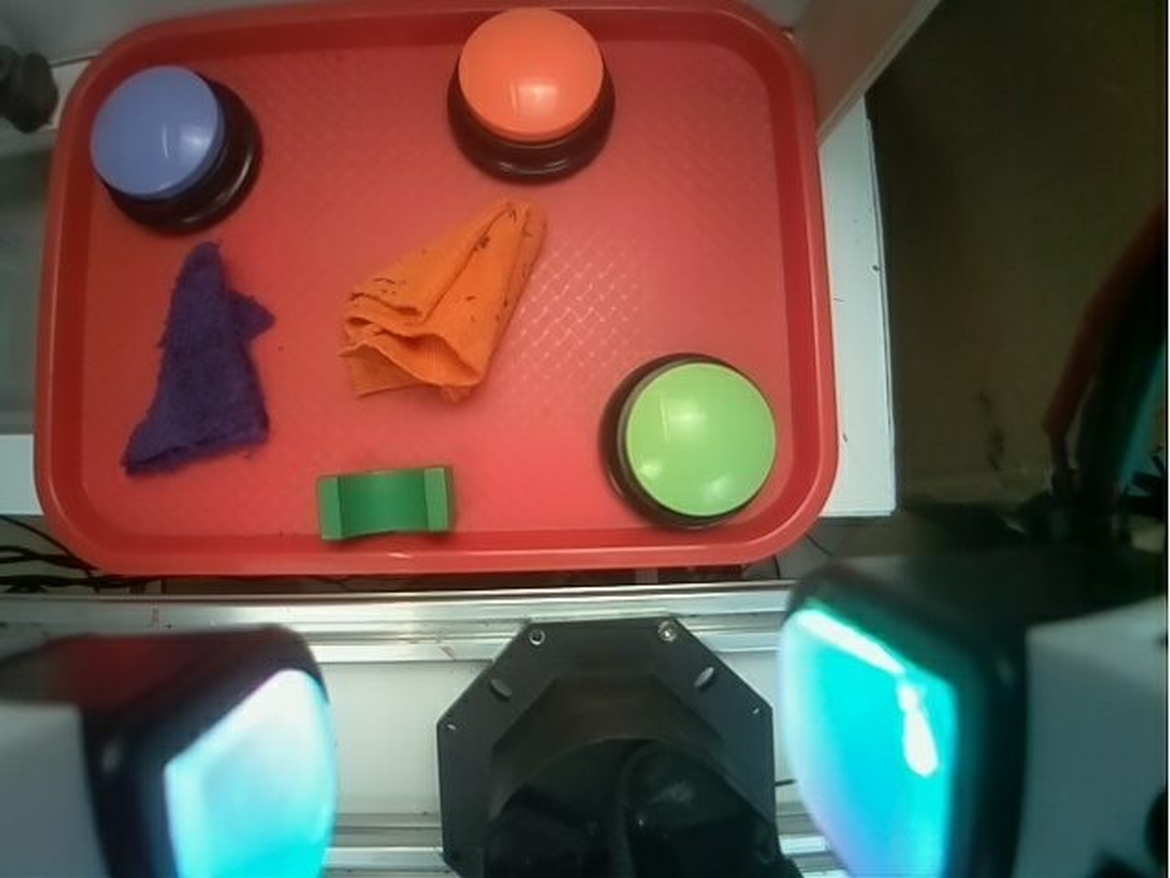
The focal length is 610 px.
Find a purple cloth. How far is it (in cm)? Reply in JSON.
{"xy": [198, 364], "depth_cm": 29.4}
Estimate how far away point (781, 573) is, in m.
0.306
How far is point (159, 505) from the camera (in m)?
0.299
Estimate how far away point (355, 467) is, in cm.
30.2
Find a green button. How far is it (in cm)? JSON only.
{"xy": [693, 439], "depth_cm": 27.3}
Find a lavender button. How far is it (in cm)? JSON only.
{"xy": [158, 130], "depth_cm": 28.8}
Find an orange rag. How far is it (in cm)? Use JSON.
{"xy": [439, 306], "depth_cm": 26.2}
